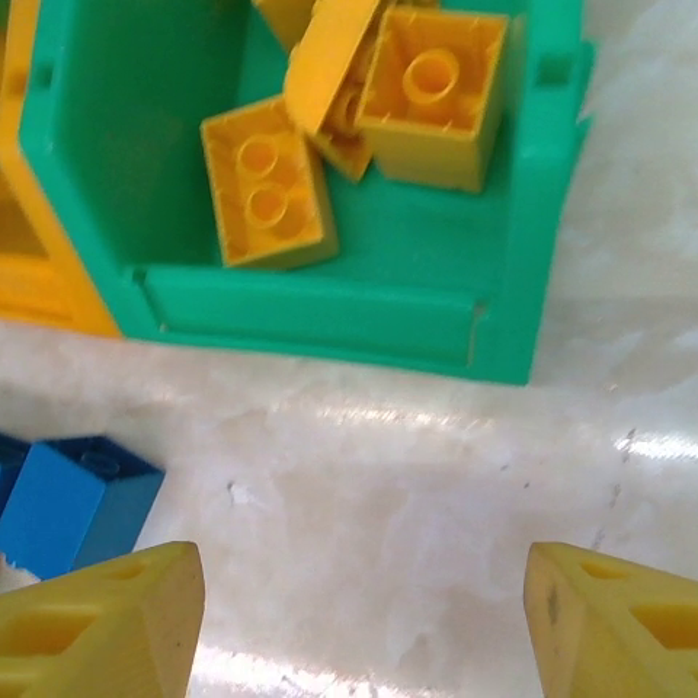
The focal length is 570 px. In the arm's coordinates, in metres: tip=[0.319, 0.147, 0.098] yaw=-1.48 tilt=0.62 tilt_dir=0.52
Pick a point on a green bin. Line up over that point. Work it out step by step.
Green bin: at (332, 313)
Going straight down, the gripper lands at: (444, 498)
Error right in the image ≈ -0.022 m
Error up in the image ≈ 0.052 m
Image right, in the arm's axes = (cos(yaw), sin(yaw)) = (cos(-1.48), sin(-1.48)) = (0.091, -0.996)
Image up, in the arm's axes = (-sin(yaw), cos(yaw)) = (0.996, 0.091)
Move = error right × image right + error up × image up = -0.022 × (0.091, -0.996) + 0.052 × (0.996, 0.091) = (0.050, 0.027) m
Target = tip + move = (0.319, 0.147) + (0.050, 0.027) = (0.369, 0.174) m
Length of the move = √(0.050² + 0.027²) = 0.057 m
Lined up before moving (within 0.02 m)? 0.057 ≥ 0.02, so no
